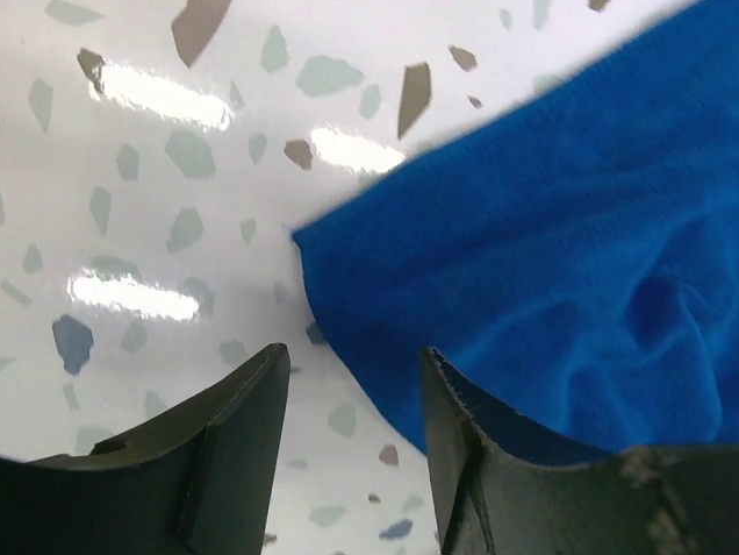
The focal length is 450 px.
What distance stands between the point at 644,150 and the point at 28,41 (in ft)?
0.71

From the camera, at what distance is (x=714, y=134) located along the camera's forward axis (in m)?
0.18

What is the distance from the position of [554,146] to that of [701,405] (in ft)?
0.41

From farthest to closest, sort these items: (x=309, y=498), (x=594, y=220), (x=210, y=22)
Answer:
(x=309, y=498) > (x=594, y=220) > (x=210, y=22)

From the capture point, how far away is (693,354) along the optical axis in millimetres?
181

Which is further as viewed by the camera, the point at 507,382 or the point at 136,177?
the point at 507,382

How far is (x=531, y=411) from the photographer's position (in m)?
0.18

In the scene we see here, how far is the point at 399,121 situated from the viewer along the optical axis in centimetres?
16.4

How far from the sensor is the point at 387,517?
0.20 metres

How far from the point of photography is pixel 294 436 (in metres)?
0.18

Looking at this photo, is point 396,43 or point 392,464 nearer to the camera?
point 396,43

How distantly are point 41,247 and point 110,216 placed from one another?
24mm

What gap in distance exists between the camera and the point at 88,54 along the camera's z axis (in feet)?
0.46

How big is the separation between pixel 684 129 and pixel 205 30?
183mm

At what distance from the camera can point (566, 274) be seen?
0.17m

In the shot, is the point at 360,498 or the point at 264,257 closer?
the point at 264,257

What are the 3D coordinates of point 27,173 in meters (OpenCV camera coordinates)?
(-0.109, -0.033, 0.145)

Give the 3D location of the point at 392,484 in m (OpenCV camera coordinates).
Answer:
(0.010, 0.091, 0.198)

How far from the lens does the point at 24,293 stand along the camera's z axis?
153 mm

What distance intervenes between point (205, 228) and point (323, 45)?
7.5 centimetres

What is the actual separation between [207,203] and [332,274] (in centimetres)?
5.0

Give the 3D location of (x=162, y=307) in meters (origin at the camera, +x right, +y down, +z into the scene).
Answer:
(-0.074, 0.011, 0.162)

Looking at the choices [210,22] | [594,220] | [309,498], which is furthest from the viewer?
[309,498]
